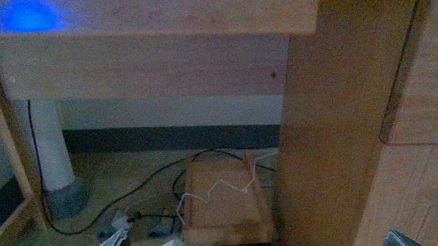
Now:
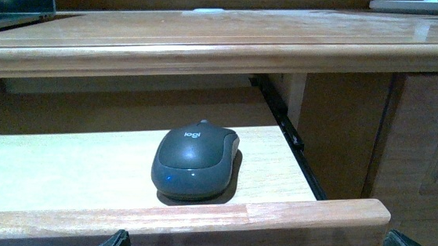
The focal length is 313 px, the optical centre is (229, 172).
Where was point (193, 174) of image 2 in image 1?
moved
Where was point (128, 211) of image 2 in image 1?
moved
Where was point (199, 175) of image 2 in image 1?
moved
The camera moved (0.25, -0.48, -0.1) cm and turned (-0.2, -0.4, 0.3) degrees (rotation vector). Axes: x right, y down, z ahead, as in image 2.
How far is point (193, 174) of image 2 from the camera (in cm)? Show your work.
In image 1: it moved, so can't triangulate
Depth ≈ 21.2 cm
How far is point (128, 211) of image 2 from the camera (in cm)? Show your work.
In image 1: it moved, so can't triangulate
Depth ≈ 16.7 cm
